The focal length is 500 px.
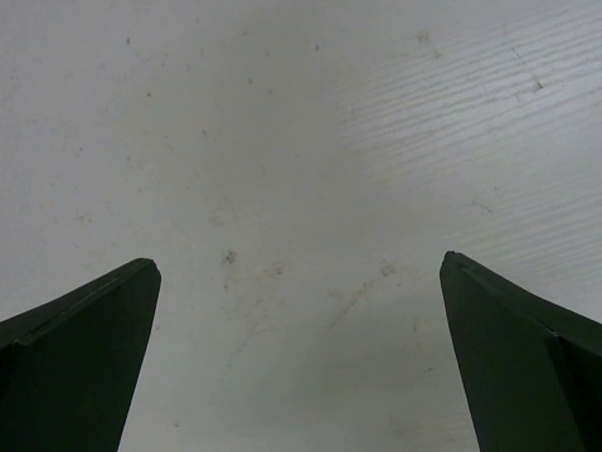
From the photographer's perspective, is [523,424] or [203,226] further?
[203,226]

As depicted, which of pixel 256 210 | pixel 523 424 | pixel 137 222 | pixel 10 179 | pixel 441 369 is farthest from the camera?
pixel 10 179

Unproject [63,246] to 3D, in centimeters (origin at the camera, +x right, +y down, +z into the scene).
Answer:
(-16.4, 1.4, 34.7)

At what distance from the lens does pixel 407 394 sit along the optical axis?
277mm

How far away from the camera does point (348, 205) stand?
0.281m

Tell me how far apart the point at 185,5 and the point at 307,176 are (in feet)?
0.446

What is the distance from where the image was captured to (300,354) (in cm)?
29.5

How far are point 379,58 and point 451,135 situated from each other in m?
0.059

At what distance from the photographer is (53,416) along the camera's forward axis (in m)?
0.095

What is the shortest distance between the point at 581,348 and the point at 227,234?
0.812 feet

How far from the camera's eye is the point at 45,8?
1.122 feet

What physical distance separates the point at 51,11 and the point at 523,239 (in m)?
0.340

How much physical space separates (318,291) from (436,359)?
7.5cm

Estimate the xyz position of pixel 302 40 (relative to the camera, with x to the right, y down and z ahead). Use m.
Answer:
(0.001, -0.108, 0.284)

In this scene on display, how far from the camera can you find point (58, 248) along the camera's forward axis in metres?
0.349

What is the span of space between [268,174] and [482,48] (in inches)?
5.40

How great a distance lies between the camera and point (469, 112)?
257 millimetres

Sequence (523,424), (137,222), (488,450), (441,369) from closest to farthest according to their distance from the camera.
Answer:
(523,424)
(488,450)
(441,369)
(137,222)

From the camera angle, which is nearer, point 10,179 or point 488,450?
point 488,450

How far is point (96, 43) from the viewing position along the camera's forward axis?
33.0 centimetres

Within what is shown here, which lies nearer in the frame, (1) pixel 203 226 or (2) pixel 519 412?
(2) pixel 519 412

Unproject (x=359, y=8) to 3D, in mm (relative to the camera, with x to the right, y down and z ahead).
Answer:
(33, -123, 272)

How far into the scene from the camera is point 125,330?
0.127 meters
